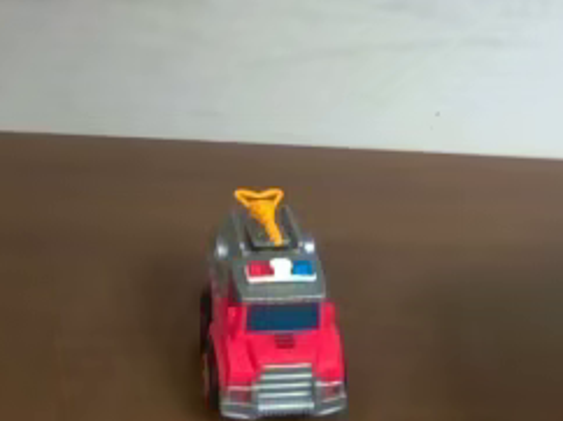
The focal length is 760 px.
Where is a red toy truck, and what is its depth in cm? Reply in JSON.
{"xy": [275, 359], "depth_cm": 33.4}
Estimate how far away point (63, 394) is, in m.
0.360
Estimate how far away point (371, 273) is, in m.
0.457
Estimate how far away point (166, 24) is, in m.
0.586
